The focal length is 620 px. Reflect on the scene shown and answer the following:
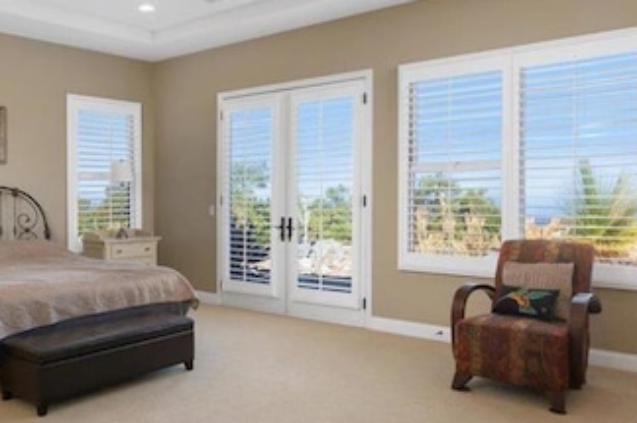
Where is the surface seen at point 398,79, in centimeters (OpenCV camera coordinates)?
(71, -123, 595)

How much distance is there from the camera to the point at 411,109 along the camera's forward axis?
5.88m

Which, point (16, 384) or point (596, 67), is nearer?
point (16, 384)

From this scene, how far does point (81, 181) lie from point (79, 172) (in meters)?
0.12

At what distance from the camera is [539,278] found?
181 inches

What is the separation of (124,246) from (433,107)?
11.7 feet

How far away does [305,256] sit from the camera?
659 cm

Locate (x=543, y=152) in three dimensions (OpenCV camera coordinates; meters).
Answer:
(1.75, -0.47, 5.25)

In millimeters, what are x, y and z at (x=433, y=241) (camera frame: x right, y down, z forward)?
(997, 263, 5784)

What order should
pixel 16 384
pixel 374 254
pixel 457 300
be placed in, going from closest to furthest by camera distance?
pixel 16 384, pixel 457 300, pixel 374 254

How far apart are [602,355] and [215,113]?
15.2 feet

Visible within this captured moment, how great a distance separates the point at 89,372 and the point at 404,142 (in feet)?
11.5

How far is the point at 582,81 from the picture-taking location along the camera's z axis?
5.09m

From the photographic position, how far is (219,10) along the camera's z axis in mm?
6311

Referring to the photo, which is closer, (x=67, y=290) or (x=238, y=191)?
(x=67, y=290)

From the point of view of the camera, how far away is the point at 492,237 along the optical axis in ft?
18.0

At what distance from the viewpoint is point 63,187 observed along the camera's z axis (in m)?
6.67

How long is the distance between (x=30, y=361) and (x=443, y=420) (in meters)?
2.46

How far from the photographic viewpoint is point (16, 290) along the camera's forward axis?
380 cm

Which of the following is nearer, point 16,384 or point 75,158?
point 16,384

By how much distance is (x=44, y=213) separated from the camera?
6.48 metres

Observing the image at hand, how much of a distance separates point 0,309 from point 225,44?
4.44m

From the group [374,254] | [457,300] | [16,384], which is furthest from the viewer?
[374,254]
